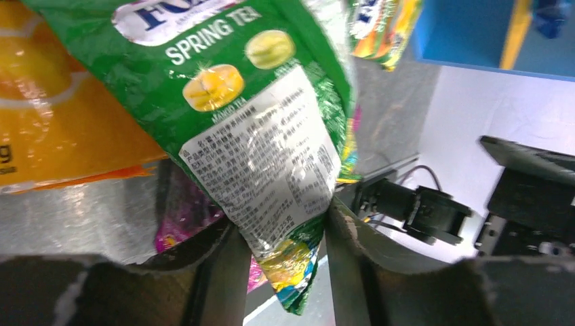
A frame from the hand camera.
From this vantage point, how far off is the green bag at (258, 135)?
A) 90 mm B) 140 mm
A
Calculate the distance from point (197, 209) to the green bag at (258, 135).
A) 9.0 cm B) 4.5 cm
A
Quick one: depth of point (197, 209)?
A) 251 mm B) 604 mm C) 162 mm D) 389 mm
C
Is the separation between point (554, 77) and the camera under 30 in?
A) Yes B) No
A
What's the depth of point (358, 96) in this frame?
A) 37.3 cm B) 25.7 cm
A
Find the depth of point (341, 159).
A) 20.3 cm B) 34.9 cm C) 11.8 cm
C
